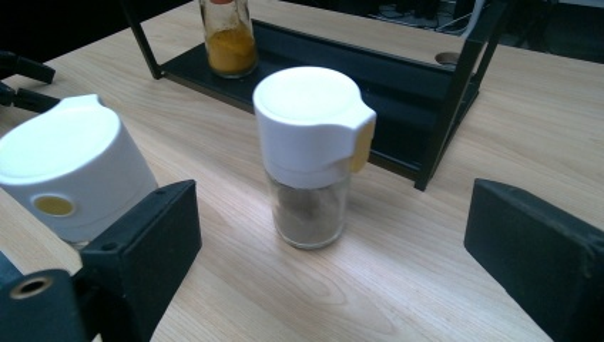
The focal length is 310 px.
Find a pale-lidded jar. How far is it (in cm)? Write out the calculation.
Pixel: (231, 50)
Edge pixels: (206, 40), (252, 34)
Apparent size = √((252 − 206)² + (40 − 34)²) = 46 px
Actual size ≈ 5.7 cm
Distance = focal length × actual size ÷ apparent size = 310 × 5.7 ÷ 46 = 38.4 cm
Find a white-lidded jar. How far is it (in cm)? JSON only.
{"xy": [315, 117], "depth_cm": 15.6}
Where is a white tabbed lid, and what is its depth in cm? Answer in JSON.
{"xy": [47, 147], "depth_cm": 14.8}
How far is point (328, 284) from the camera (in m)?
0.23
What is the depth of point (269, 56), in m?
0.45
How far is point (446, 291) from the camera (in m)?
0.22
